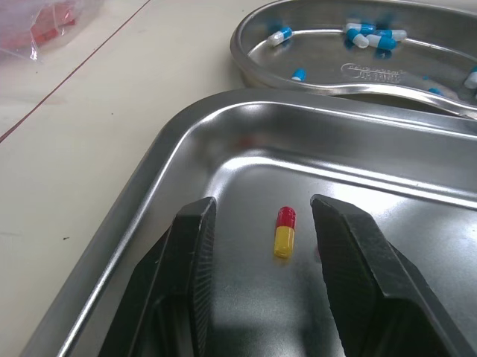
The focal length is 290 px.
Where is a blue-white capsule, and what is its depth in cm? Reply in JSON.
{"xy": [381, 42], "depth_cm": 20.6}
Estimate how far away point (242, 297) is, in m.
0.10
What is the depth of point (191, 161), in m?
0.12
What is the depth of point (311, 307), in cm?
9.9
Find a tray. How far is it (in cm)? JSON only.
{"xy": [437, 56], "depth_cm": 19.9}
